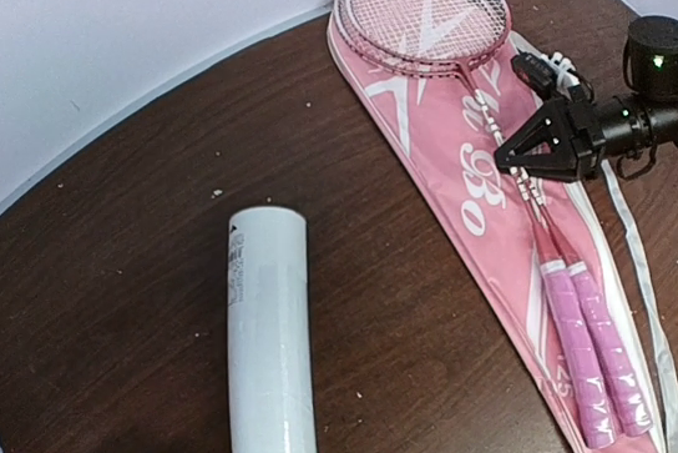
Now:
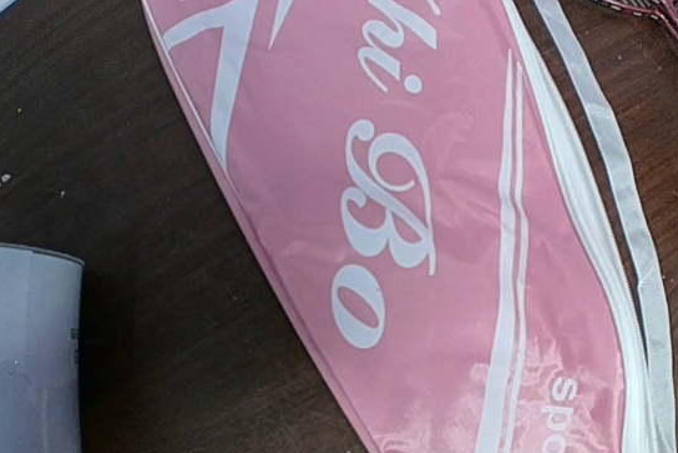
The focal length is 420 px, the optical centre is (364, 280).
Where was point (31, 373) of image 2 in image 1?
[296, 271]
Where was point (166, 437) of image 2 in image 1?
[354, 320]
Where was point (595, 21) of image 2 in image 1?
hidden
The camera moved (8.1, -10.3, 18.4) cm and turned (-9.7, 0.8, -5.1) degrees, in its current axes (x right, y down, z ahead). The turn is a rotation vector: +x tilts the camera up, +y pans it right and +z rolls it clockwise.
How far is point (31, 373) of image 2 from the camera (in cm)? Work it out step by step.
In image 1: (296, 271)
Lens distortion: too large to triangulate
Depth by eye: about 13.0 cm
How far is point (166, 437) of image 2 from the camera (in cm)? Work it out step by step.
In image 1: (354, 320)
Lens distortion: too large to triangulate
Depth by eye: about 17.7 cm
